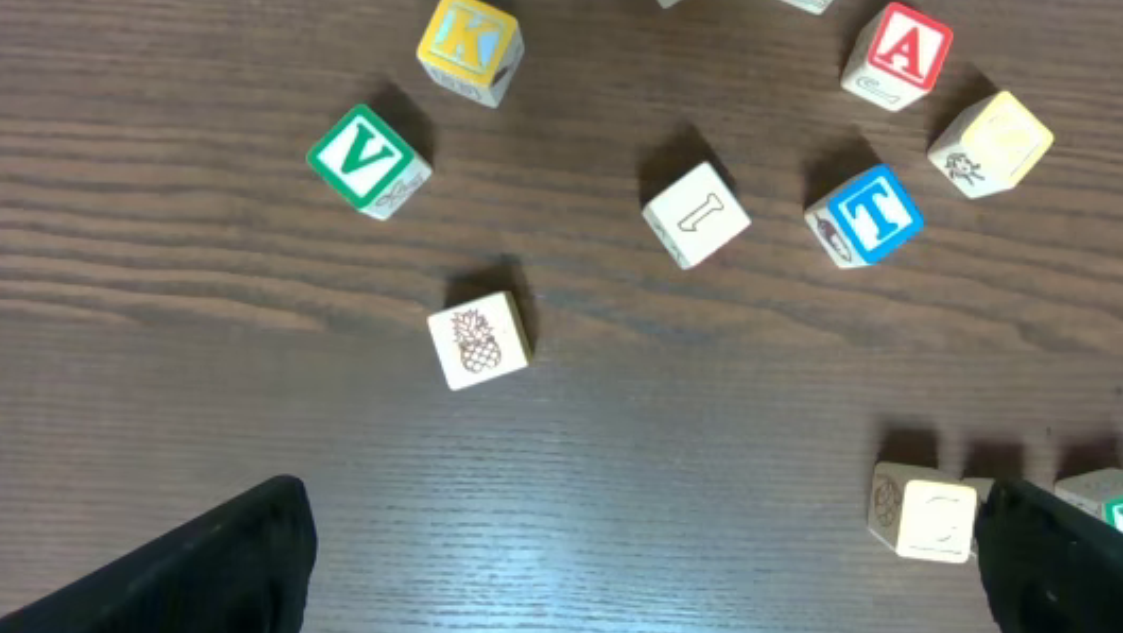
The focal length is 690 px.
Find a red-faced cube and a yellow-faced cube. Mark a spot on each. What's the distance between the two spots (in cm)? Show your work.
Red-faced cube: pixel (901, 49), depth ≈ 27.7 cm
Yellow-faced cube: pixel (990, 147), depth ≈ 27.8 cm
Offset across the image ≈ 5.4 cm
Depth offset = 27.8 - 27.7 = 0.1 cm
Distance = sqrt(offset across the image^2 + depth offset^2) = sqrt(5.4^2 + 0.1^2) = 5.4 cm
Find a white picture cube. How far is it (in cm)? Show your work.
Position in the image: (693, 213)
Opposite edges: (661, 241), (729, 191)
Size in pixels = sqrt((729 - 661)^2 + (241 - 191)^2) = 84 px
Real size ≈ 3.3 cm
Depth = focal length * real size / size in pixels = 690 * 3.3 / 84 = 27.1 cm
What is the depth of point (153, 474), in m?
0.28
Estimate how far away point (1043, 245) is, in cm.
31.0
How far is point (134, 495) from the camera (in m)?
0.28
